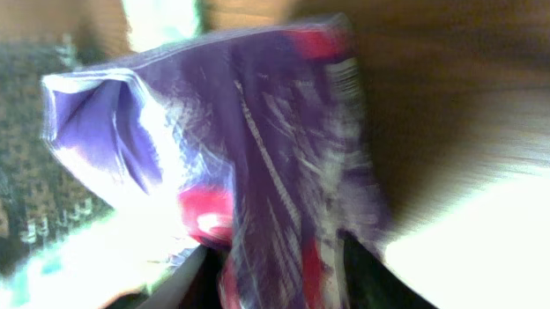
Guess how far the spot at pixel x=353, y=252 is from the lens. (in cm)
about 7.9 cm
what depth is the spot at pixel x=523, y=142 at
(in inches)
about 3.8 in
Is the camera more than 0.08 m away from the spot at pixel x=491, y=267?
yep
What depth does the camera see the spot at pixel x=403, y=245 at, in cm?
about 14.8 cm
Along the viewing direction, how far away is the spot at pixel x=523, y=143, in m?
about 0.096 m
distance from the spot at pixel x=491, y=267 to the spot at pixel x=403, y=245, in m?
about 0.038 m
